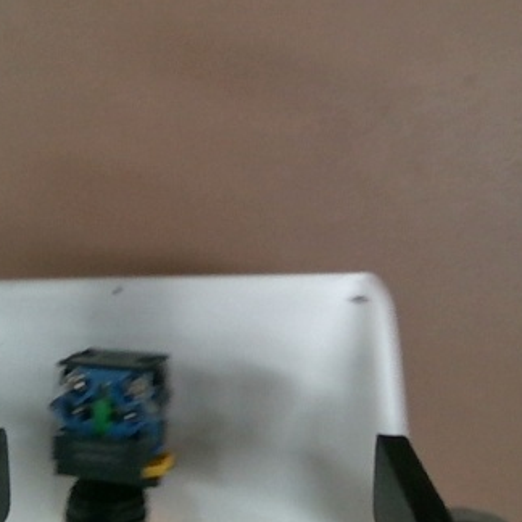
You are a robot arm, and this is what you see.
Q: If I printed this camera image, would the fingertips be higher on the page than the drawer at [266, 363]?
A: No.
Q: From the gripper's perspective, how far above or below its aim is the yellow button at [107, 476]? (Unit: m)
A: In the end effector frame, the vertical misalignment between the approach axis and the yellow button at [107, 476] is 0.039 meters down.
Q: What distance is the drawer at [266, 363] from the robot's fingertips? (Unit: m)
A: The distance from the fingertips to the drawer at [266, 363] is 0.079 meters.
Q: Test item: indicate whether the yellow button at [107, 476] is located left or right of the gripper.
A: To center on the yellow button at [107, 476], the arm must translate left.
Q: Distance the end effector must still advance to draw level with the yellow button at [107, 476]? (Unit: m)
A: The fingertips would draw level with the yellow button at [107, 476] after a forward move of 0.054 meters.
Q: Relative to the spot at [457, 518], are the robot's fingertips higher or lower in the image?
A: The robot's fingertips are higher in the image.
